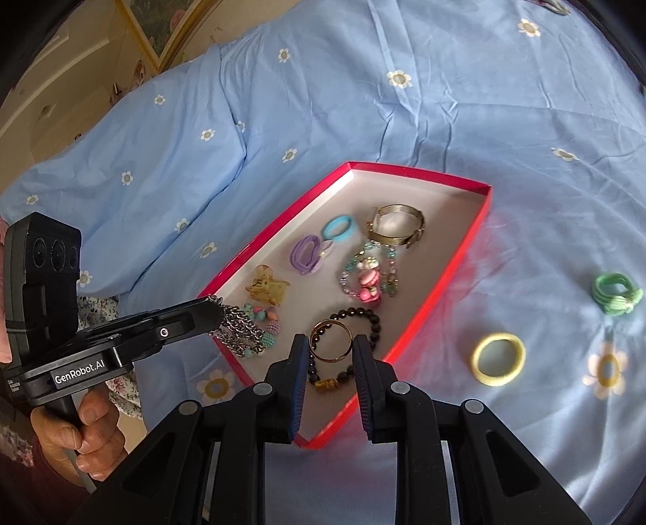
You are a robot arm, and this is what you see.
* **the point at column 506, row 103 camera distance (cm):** 26
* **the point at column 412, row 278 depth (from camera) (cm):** 20
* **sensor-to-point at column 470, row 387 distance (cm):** 13
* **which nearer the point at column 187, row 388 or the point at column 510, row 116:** point at column 187, row 388
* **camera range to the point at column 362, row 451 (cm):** 13
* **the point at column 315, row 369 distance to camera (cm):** 18
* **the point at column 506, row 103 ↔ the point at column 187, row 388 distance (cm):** 62
